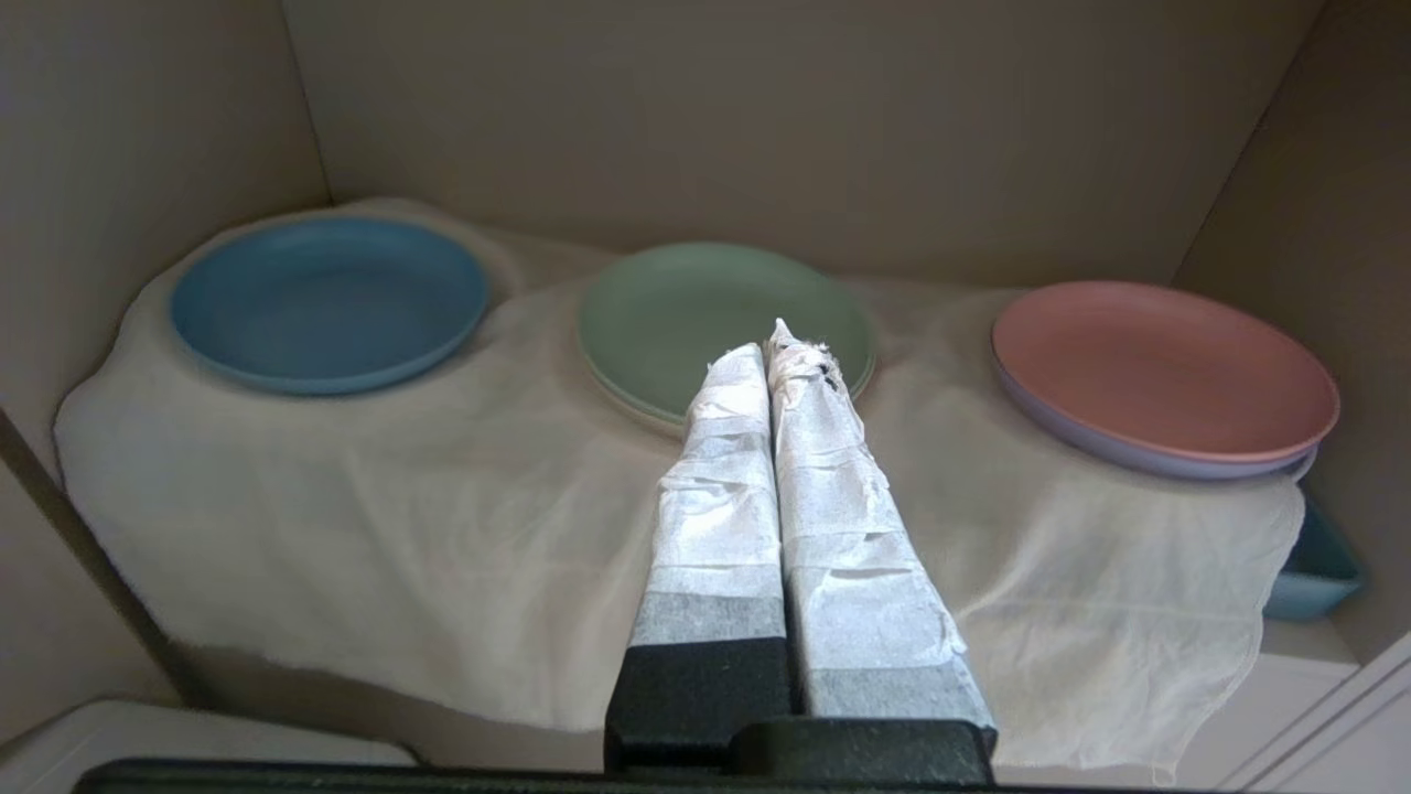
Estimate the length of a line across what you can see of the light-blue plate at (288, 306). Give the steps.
Real span ≈ 19.3 cm
Opposite edges: (170, 306), (489, 306)
Apparent span = 489 - 170 = 319 px
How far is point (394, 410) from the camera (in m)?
0.42
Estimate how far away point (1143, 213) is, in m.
0.59
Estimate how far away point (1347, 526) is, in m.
0.43
